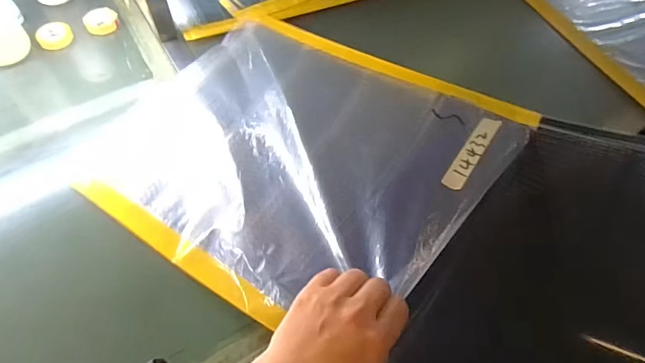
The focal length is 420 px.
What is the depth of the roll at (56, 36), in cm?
65.1
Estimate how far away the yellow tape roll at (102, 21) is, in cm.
67.1
